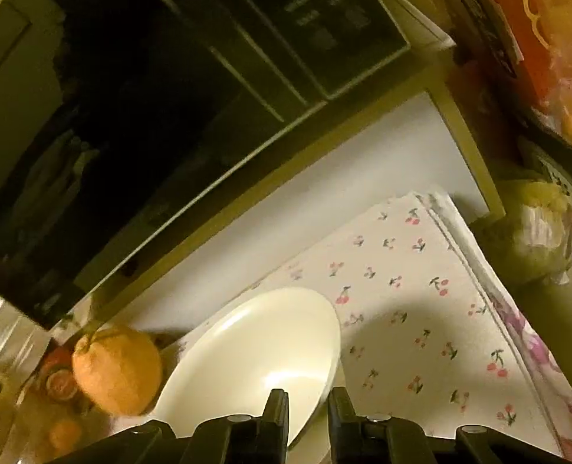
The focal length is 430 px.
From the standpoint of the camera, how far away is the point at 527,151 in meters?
0.573

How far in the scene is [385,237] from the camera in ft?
1.200

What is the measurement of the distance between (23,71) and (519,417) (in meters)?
0.399

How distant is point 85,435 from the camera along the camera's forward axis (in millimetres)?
414

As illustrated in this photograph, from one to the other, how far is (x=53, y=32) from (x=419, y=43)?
295 mm

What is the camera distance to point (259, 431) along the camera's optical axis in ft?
0.315

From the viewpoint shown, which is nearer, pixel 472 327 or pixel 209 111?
pixel 472 327

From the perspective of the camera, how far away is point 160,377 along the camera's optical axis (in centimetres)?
42.6

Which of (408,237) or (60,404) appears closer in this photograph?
(408,237)

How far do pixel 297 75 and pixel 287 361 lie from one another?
0.681 feet

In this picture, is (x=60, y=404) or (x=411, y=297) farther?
(x=60, y=404)

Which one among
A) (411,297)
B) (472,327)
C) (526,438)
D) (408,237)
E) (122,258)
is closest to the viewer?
(526,438)

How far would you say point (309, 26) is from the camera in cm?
28.9

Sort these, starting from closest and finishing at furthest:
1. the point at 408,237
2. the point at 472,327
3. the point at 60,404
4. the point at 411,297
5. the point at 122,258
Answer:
1. the point at 472,327
2. the point at 411,297
3. the point at 408,237
4. the point at 122,258
5. the point at 60,404

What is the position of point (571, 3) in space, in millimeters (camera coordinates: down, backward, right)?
(-255, -347, 291)

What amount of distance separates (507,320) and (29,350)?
1.571ft

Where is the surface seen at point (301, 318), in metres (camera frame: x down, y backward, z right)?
(0.036, -0.183, 0.007)

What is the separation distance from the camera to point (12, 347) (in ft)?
1.369

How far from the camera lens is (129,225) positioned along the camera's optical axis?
364 millimetres

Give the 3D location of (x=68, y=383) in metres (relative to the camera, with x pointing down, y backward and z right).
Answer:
(0.170, -0.453, -0.260)

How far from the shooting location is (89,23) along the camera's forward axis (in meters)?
0.263

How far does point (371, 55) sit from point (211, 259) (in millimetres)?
255

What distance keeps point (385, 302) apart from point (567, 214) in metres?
0.384
